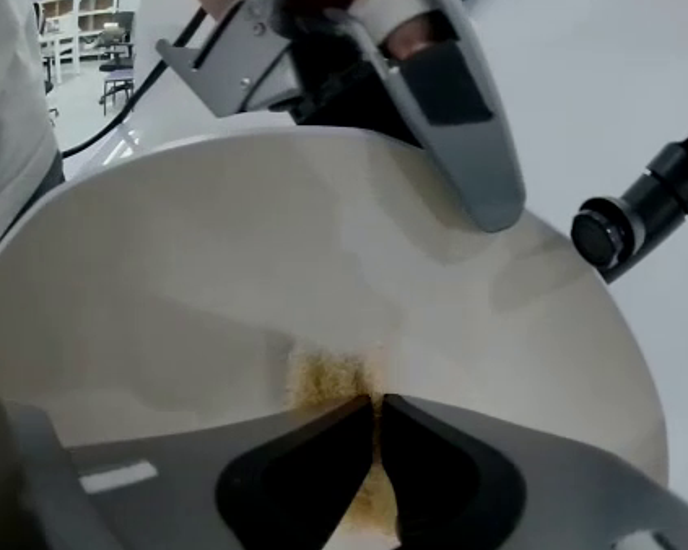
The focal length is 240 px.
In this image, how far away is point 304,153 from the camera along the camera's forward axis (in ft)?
0.321

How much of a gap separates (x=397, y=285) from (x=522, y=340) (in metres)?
0.085

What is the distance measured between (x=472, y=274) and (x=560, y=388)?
9.2 centimetres

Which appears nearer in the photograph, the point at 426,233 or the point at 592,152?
the point at 426,233

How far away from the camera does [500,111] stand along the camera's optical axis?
6.1cm

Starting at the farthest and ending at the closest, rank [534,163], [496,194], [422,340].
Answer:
[534,163]
[422,340]
[496,194]

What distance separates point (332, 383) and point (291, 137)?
0.118m

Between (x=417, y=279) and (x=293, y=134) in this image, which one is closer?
(x=293, y=134)

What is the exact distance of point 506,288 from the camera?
122 mm

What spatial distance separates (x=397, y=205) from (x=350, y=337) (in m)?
0.078

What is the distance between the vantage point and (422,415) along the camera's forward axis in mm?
82

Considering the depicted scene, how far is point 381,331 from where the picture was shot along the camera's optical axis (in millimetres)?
140

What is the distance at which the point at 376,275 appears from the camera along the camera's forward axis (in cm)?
13.5

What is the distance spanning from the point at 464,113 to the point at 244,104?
0.090 m

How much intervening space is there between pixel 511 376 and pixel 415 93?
15.7 centimetres

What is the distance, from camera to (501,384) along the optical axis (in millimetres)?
125

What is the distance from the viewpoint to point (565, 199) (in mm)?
201

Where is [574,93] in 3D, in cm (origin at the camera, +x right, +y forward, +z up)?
(25.4, 16.9, 21.4)

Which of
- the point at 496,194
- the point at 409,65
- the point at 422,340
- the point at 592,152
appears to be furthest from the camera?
the point at 592,152

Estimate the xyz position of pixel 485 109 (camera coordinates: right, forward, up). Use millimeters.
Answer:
(43, 62, 54)

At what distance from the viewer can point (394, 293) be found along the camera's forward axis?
5.40 inches

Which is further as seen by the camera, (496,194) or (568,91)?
(568,91)

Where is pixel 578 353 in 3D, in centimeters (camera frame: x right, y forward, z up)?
(13.4, 10.1, -4.7)
